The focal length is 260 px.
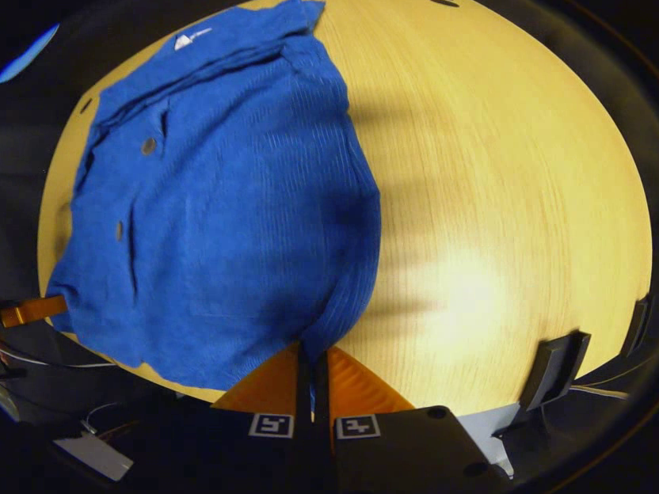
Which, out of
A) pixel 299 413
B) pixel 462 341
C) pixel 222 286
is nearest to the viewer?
pixel 299 413

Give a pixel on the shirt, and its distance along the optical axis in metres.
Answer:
(218, 226), 0.180 metres

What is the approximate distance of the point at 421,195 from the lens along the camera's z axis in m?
0.161

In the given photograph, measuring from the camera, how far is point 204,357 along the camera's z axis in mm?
175

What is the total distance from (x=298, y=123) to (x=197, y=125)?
10.8 centimetres

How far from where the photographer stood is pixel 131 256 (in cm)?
19.7

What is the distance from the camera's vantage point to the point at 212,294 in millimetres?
178

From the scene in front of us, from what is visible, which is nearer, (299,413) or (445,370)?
(299,413)

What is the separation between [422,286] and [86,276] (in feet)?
1.271

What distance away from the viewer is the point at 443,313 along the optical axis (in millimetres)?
153

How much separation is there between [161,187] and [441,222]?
0.239m

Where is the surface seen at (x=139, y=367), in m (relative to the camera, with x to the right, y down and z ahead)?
(-0.216, 0.162, 0.199)

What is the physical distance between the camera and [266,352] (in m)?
0.164

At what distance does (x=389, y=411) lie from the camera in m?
0.073

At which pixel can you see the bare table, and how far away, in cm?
[503, 196], 14.9 cm

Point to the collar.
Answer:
(235,32)

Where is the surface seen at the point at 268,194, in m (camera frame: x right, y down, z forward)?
(-0.043, -0.043, 0.173)

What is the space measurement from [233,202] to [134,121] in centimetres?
24.2

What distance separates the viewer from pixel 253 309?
0.171 m
